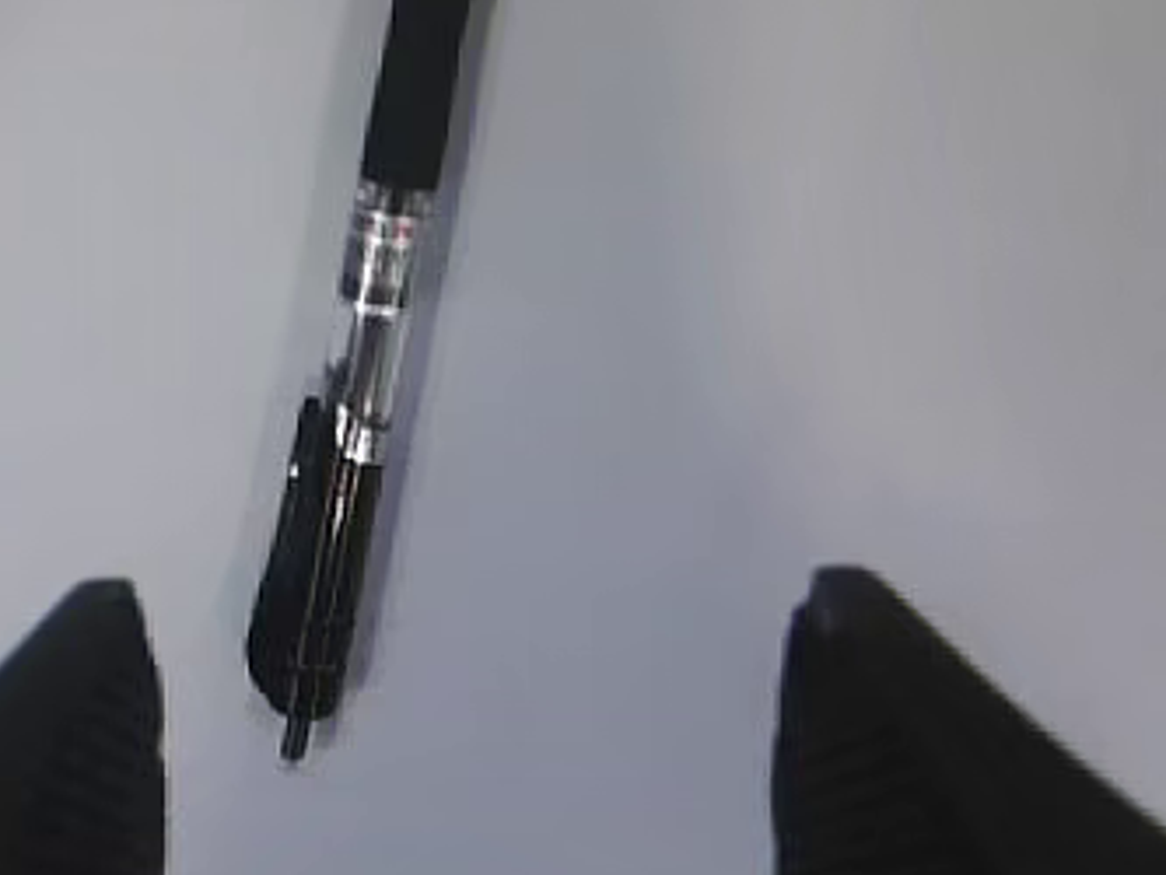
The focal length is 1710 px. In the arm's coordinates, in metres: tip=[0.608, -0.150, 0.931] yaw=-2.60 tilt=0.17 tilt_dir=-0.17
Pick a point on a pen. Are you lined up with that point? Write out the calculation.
Pen: at (376, 278)
Where the gripper would land: (561, 151)
Offset right in the picture ≈ -0.026 m
Offset up in the picture ≈ -0.017 m
Picture right, in the arm's axes = (cos(yaw), sin(yaw)) = (cos(-2.60), sin(-2.60)) = (-0.857, -0.516)
Picture up, in the arm's axes = (-sin(yaw), cos(yaw)) = (0.516, -0.857)
Move = offset right × picture right + offset up × picture up = -0.026 × (-0.857, -0.516) + (-0.017) × (0.516, -0.857) = (0.014, 0.028) m
New position = tip + move = (0.608, -0.150) + (0.014, 0.028) = (0.622, -0.122) m
Length of the move = √(0.014² + 0.028²) = 0.031 m
Lined up (within 0.02 m)? 0.031 ≥ 0.02, so no
